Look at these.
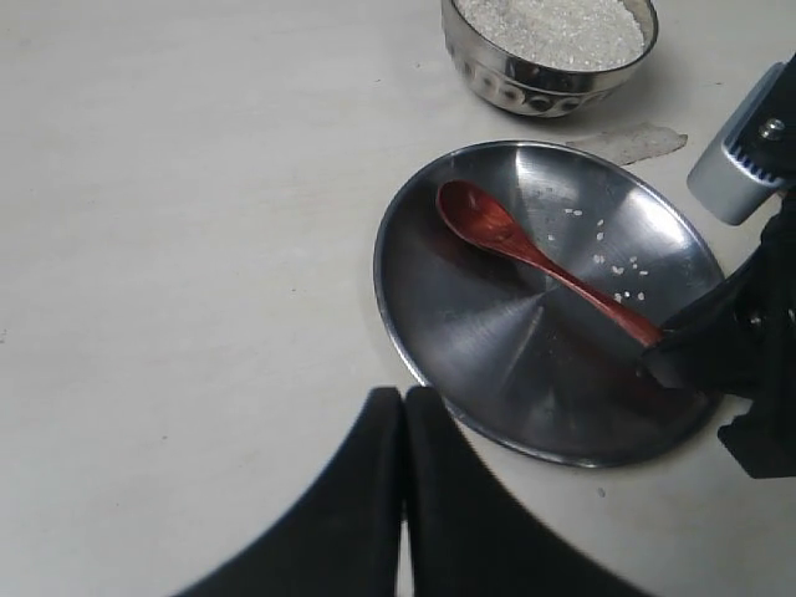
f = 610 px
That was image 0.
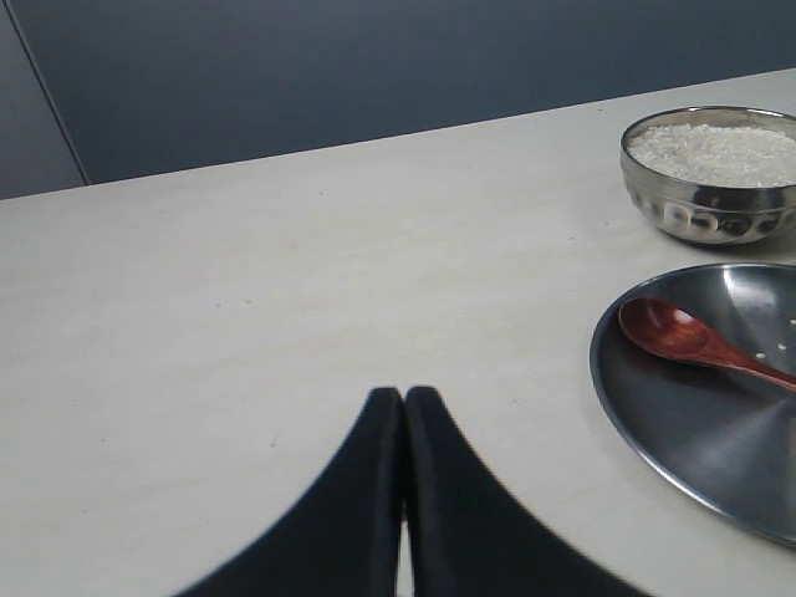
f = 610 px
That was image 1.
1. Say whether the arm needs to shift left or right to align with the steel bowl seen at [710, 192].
Right, as far as I can tell.
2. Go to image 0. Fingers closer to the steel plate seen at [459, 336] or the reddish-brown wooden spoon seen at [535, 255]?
That's the steel plate.
